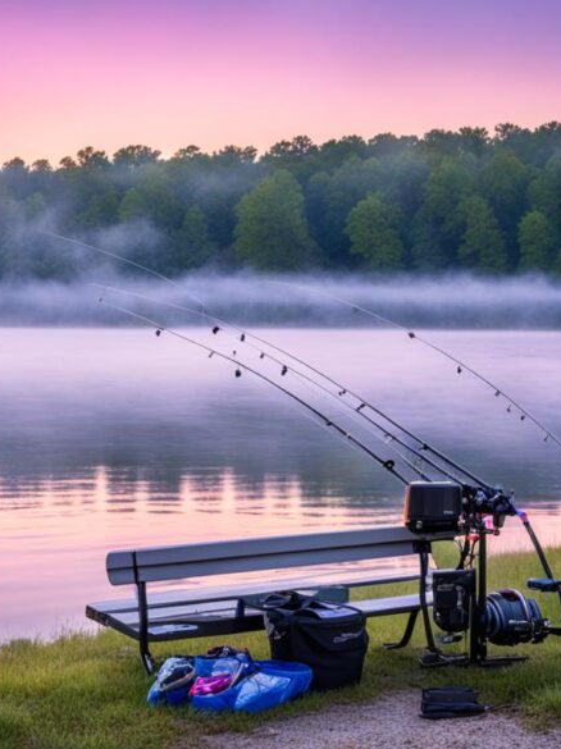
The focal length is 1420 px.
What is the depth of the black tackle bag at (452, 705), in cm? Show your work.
Edges: (419, 711), (485, 706)
Real size: about 34.5 cm
Size in the image = sqrt((485 - 419)^2 + (711 - 706)^2) = 66 px
Distance from the camera = focal length * real size / size in the image = 1420 * 34.5 / 66 = 742.3 cm
